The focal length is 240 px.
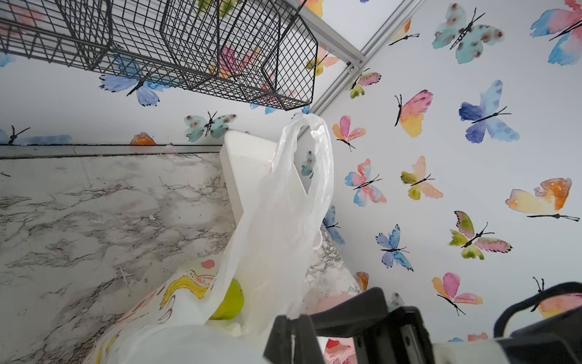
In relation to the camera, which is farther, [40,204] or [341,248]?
[341,248]

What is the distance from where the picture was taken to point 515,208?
0.591 meters

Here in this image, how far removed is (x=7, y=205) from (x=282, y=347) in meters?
0.493

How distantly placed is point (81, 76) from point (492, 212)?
91.8cm

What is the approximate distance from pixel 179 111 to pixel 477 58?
73.7 cm

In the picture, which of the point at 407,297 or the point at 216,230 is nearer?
the point at 216,230

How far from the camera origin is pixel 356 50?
669mm

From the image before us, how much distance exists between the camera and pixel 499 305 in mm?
627

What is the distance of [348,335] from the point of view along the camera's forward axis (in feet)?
0.533

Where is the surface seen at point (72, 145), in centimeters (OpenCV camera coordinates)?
(-42.8, -6.6, 46.3)

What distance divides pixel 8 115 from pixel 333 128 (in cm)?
77.4

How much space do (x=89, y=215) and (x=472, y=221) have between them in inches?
34.29

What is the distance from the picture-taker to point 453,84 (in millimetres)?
642

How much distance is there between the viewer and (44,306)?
0.312 metres

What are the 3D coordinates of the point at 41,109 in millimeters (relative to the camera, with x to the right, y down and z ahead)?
(-404, -109, 385)

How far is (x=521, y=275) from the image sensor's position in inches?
23.44

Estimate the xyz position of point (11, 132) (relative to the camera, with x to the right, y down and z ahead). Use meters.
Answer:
(-0.454, -0.076, 0.384)

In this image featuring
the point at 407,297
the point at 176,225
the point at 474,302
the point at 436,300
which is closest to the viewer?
the point at 176,225

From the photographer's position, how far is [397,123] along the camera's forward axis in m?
0.734

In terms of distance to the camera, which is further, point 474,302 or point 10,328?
point 474,302

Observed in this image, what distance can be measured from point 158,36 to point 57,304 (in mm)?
401

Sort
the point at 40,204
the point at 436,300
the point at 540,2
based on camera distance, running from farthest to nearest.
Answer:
the point at 436,300, the point at 540,2, the point at 40,204

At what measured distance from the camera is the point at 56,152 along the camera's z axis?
437mm
